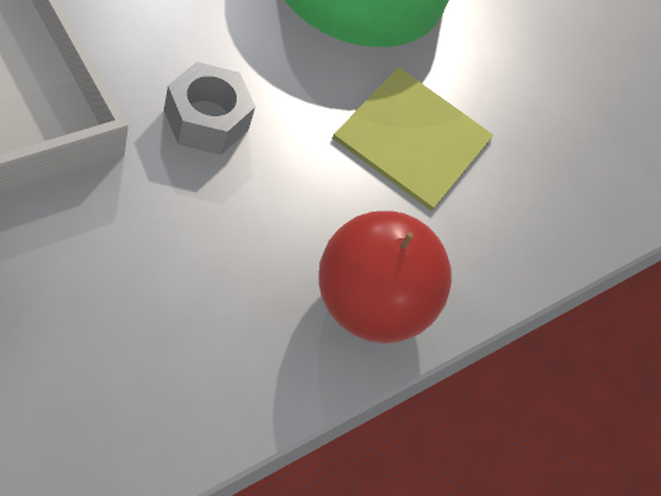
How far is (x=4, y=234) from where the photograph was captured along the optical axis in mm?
465

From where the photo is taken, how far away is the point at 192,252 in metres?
0.48

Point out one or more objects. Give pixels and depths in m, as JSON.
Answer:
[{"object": "nut", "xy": [217, 93], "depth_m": 0.524}, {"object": "tile", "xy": [413, 138], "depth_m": 0.548}]

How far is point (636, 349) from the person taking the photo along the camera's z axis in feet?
4.96

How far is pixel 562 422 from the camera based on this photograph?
1.42 meters

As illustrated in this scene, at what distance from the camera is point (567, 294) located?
52.6 centimetres

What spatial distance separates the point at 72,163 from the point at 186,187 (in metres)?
0.06

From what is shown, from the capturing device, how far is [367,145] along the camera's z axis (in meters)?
0.54

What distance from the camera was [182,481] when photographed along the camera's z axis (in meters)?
0.43

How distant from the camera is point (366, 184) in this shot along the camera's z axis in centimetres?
52.9

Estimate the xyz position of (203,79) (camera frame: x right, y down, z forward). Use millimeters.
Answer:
(-64, -85, 514)

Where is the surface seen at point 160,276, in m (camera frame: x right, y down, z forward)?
(-0.079, 0.013, 0.474)
